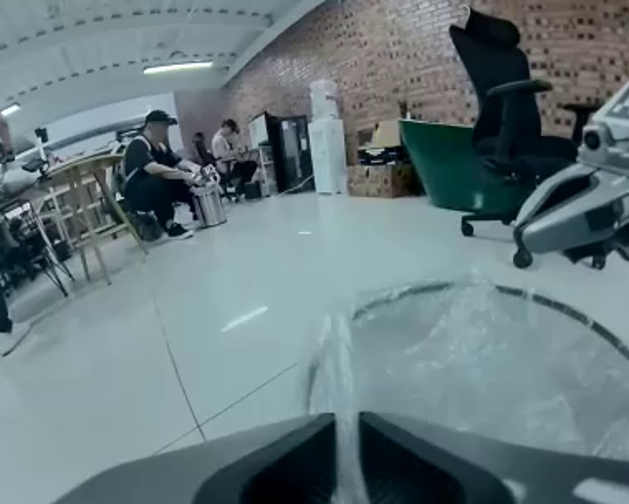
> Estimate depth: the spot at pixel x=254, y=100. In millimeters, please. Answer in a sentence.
From the viewpoint of this photo, the spot at pixel x=254, y=100 is 4322 millimeters away.
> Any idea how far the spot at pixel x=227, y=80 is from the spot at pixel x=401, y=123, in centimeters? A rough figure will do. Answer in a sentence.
Taking depth into account, the spot at pixel x=227, y=80 and the spot at pixel x=401, y=123 are 479 centimeters apart.
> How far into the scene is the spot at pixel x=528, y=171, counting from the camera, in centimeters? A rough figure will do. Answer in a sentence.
The spot at pixel x=528, y=171 is at a depth of 78 centimeters.
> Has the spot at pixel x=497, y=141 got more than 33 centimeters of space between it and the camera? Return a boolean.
True
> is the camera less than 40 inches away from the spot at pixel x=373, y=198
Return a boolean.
False
